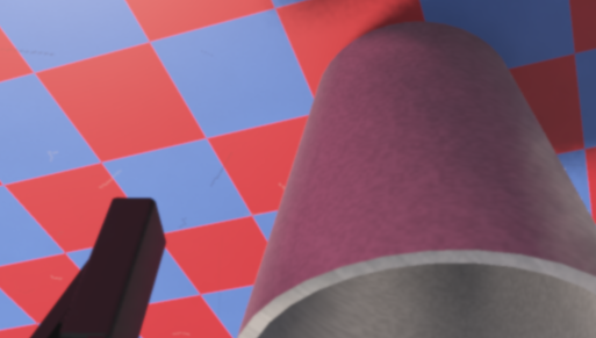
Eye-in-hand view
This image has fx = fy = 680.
Which lies at a shorter distance from the camera: the point at (x=77, y=202) or the cup at (x=436, y=191)? Answer in a sentence.
Answer: Between the cup at (x=436, y=191) and the point at (x=77, y=202), the nearer to the camera turns out to be the cup at (x=436, y=191).
distance from camera to the point at (x=284, y=92)? Answer in a sentence.
Answer: Along the camera's viewing axis, the point at (x=284, y=92) is 185 millimeters out.
How far is the point at (x=185, y=59) from me, looking through this camera? Answer in a sentence.
Answer: The depth of the point at (x=185, y=59) is 180 millimeters.
distance from camera to the point at (x=552, y=27)? Answer in a sentence.
Answer: The depth at the point at (x=552, y=27) is 164 millimeters.
What's the camera depth reading for the point at (x=298, y=71)? Answer in a sentence.
Answer: Measured from the camera, the point at (x=298, y=71) is 179 millimeters away.
